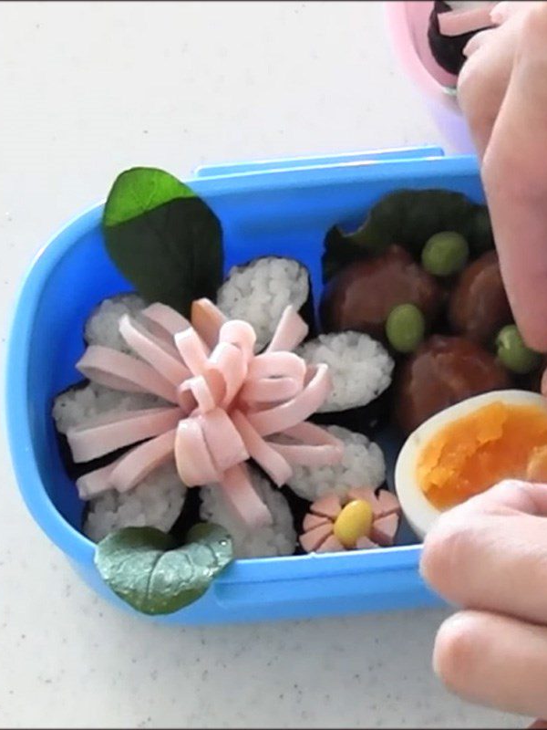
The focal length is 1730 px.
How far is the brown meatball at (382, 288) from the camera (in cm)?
45.2
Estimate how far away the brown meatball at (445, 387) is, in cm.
44.0
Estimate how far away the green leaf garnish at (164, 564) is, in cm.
39.4
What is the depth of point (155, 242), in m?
0.442
